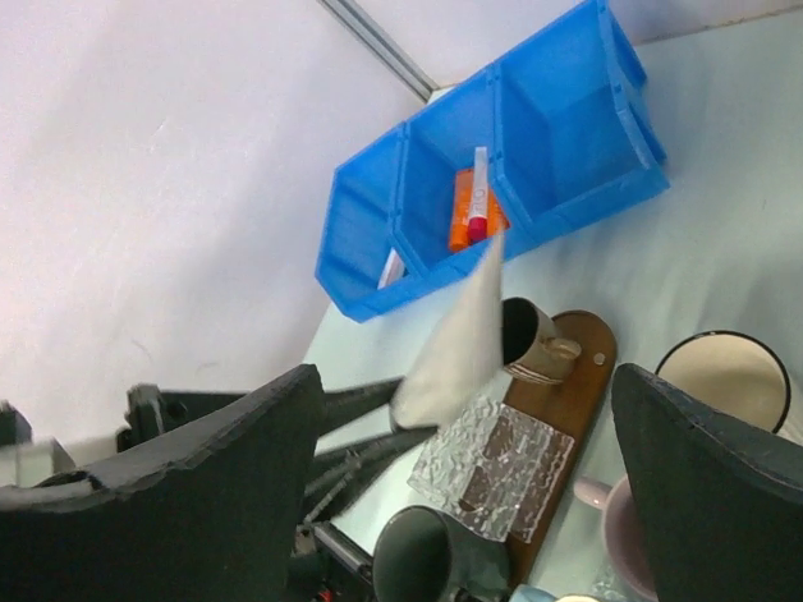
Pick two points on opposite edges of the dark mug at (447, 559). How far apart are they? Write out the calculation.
True span ≈ 11.6 cm
Edge pixels: (374, 559), (508, 559)
Span in the image = 508 - 374 = 134 px
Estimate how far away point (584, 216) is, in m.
0.60
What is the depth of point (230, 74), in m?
0.81
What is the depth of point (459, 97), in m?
0.74
